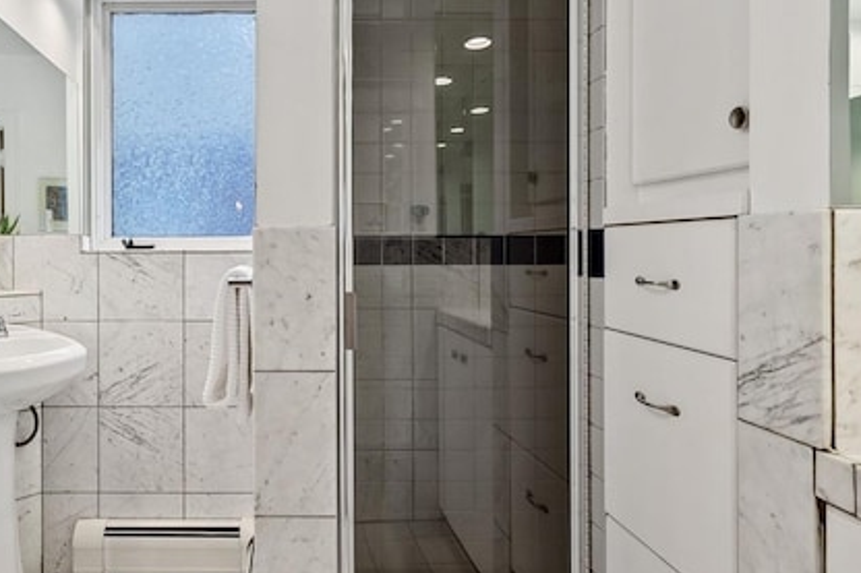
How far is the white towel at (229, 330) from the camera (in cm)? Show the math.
Edge pixels: (236, 266), (226, 408)
Physical span ≈ 36.6 cm
Span in pixels = √((236 − 226)² + (408 − 266)²) = 142 px
Focal length ≈ 770 px
Depth = focal length × physical span ÷ span in pixels = 770 × 36.6 ÷ 142 = 198.5 cm
